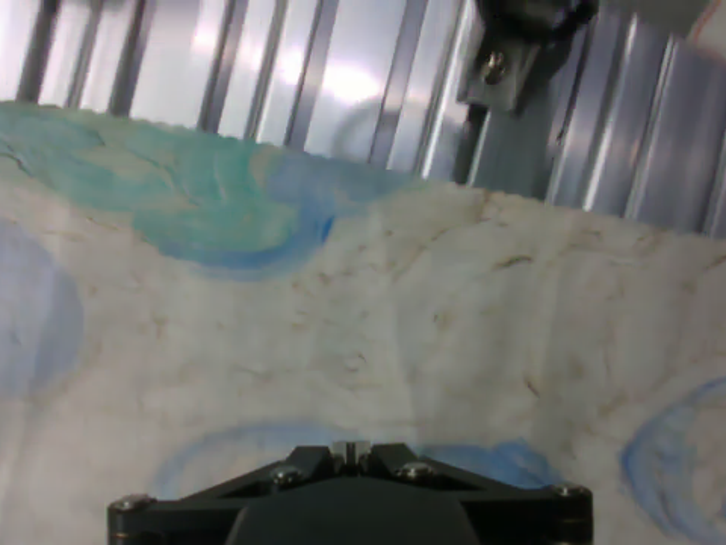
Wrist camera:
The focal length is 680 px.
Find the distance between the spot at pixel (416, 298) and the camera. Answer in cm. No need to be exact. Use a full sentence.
The estimated depth of the spot at pixel (416, 298) from the camera is 31 centimeters.

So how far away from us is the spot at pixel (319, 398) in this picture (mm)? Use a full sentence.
The range from the camera to the spot at pixel (319, 398) is 312 millimeters.

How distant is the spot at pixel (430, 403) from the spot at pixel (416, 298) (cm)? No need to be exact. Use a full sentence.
The distance of the spot at pixel (416, 298) from the spot at pixel (430, 403) is about 5 centimeters.

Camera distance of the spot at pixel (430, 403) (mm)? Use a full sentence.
The spot at pixel (430, 403) lies at roughly 315 millimeters from the camera.

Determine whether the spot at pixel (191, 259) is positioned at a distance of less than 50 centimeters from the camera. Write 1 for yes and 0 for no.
1

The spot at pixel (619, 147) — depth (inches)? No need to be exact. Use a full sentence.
In this image, the depth of the spot at pixel (619, 147) is roughly 13 inches.

